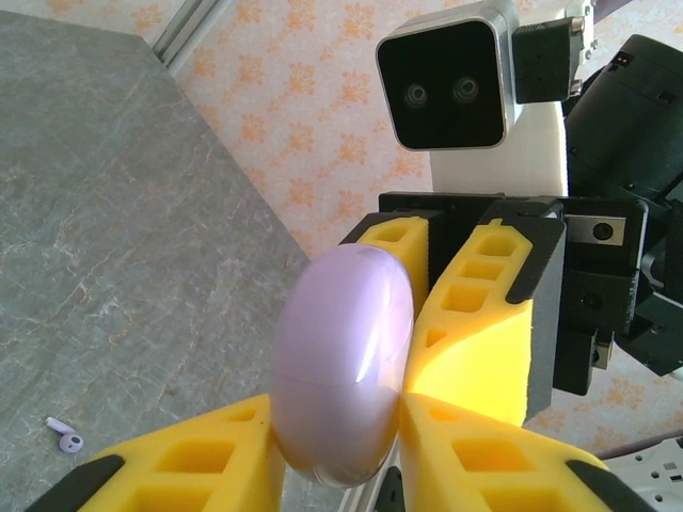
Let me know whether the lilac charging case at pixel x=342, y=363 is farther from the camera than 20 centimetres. no
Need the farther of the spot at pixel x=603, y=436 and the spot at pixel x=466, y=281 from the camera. the spot at pixel x=603, y=436
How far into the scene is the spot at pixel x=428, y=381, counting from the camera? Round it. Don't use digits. nine centimetres
